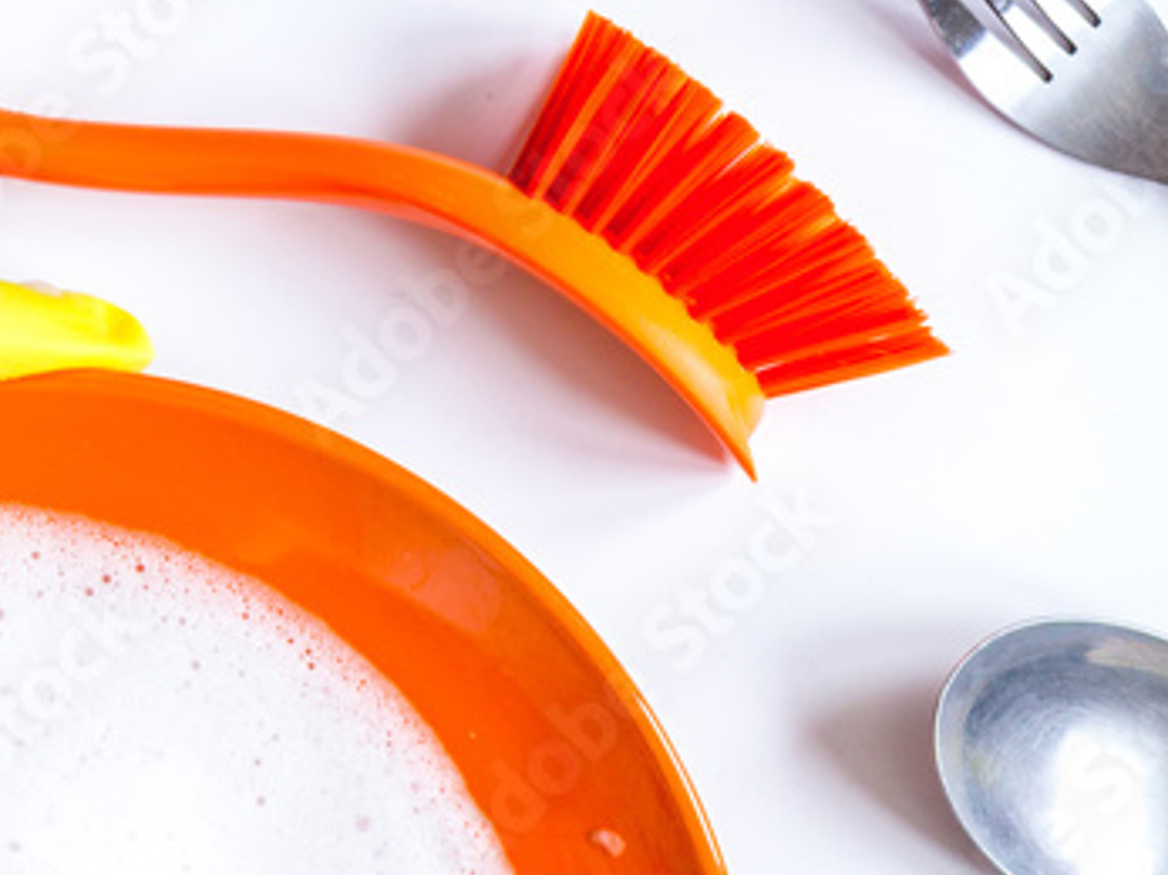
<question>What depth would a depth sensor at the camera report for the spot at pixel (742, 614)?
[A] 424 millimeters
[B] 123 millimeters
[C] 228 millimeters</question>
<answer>[A] 424 millimeters</answer>
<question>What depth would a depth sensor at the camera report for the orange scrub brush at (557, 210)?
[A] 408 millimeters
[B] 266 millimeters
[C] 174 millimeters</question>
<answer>[A] 408 millimeters</answer>
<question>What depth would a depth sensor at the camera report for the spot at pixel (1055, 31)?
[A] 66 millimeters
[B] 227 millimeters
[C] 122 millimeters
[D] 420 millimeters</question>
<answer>[D] 420 millimeters</answer>
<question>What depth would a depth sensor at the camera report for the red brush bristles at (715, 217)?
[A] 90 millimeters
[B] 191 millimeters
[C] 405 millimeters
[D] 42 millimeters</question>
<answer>[C] 405 millimeters</answer>
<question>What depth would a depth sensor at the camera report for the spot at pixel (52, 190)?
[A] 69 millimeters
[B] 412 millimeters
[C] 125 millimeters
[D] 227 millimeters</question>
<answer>[B] 412 millimeters</answer>
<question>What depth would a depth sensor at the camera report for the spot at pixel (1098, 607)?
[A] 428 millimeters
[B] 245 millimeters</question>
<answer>[A] 428 millimeters</answer>
